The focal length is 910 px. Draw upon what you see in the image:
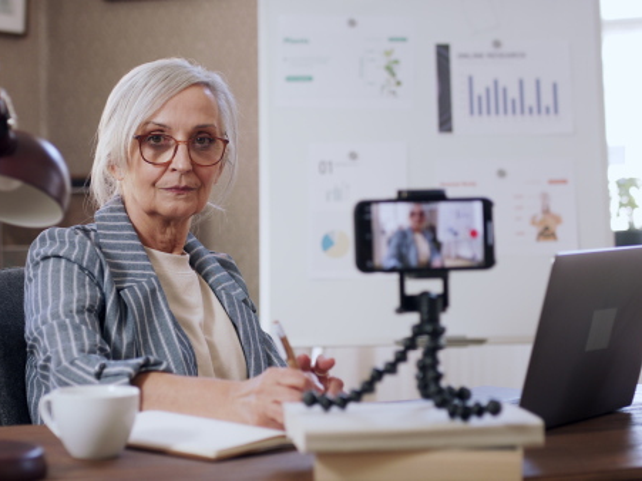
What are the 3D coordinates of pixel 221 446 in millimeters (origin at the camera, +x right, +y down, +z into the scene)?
(-101, 209, 924)

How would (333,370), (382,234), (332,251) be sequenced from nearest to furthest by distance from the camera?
1. (382,234)
2. (332,251)
3. (333,370)

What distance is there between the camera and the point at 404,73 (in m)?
2.54

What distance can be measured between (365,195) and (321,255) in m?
0.21

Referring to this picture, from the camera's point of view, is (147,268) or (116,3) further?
(116,3)

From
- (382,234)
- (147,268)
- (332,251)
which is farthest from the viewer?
(332,251)

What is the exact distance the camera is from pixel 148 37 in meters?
3.26

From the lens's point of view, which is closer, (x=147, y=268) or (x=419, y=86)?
(x=147, y=268)

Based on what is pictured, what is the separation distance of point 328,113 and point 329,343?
0.63m

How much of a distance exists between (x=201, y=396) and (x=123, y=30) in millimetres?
2422

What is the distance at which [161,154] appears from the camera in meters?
1.52

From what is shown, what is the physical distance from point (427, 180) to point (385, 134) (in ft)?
0.57

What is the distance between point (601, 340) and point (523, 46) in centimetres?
161

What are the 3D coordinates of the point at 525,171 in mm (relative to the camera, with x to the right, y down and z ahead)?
(573, -193, 2577)

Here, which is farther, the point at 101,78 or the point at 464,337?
the point at 101,78

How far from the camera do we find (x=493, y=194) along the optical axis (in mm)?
2559

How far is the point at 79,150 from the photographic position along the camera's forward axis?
10.8ft

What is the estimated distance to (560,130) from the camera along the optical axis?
259 cm

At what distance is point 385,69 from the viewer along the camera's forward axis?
99.7 inches

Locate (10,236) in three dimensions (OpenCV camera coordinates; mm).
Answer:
(-1092, -13, 3173)

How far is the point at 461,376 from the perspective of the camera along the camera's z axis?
130 inches

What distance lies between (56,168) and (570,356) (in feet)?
2.06

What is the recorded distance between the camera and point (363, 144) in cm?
251
